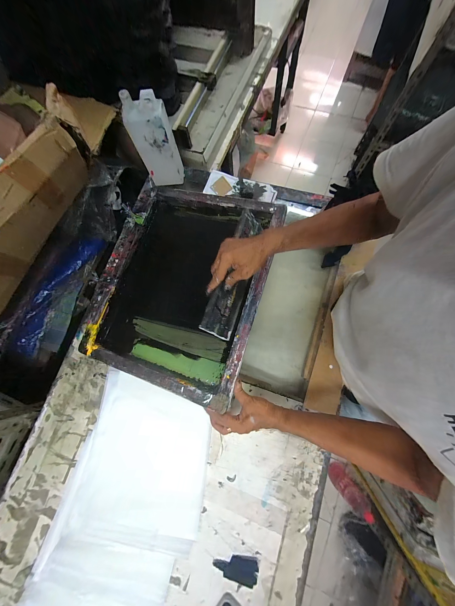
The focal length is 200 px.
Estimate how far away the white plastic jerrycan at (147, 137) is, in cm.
53.7
